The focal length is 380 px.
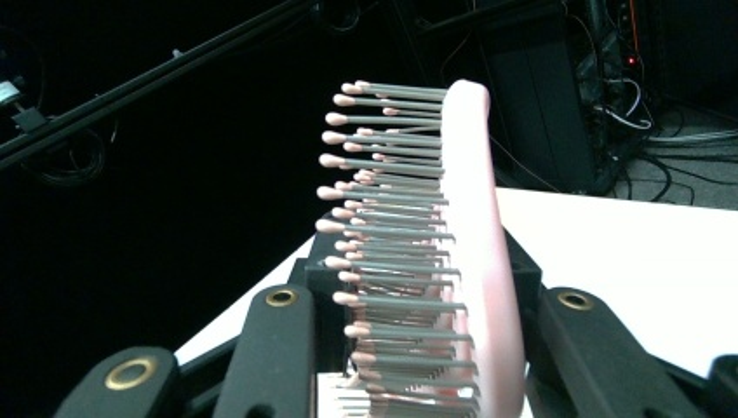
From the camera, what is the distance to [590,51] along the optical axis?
125.2 cm

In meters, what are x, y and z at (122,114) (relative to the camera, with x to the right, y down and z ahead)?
(-0.552, -0.213, 0.844)

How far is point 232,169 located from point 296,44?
0.387 m

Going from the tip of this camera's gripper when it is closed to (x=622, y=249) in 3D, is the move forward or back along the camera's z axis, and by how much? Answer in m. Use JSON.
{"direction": "forward", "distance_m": 0.198}

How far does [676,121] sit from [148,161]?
186.6 centimetres

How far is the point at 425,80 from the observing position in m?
1.243

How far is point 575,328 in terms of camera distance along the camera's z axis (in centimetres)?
6.3

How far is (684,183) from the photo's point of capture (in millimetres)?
1246

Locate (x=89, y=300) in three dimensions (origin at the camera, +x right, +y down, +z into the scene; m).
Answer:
(-0.653, 0.215, 0.879)

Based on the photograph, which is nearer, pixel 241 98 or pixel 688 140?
pixel 241 98

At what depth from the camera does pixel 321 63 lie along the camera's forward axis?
1.092m

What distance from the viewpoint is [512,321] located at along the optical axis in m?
0.064

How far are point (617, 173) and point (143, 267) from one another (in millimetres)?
1524

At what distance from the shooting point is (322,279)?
7.7cm

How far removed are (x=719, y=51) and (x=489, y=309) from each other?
72.05 inches

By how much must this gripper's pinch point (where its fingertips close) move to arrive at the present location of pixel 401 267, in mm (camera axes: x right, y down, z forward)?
(-2, 5, -36)

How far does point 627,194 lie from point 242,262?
130.7cm

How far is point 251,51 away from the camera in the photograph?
0.976m

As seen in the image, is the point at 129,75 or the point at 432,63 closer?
the point at 129,75

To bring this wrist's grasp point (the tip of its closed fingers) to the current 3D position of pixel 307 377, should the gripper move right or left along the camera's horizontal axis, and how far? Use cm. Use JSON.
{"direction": "left", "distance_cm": 1.7}

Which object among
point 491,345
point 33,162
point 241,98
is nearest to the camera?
point 491,345

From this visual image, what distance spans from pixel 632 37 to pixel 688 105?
364 millimetres

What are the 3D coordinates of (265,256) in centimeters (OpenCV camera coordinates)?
(-29.8, 14.0, 109.6)

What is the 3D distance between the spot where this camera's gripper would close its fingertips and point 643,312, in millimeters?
239

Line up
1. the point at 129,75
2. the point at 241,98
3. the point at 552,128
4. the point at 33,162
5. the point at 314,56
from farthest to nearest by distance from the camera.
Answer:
the point at 552,128 > the point at 314,56 > the point at 241,98 > the point at 129,75 > the point at 33,162

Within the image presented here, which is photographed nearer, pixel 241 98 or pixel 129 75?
pixel 129 75

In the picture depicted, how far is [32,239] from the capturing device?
2.639ft
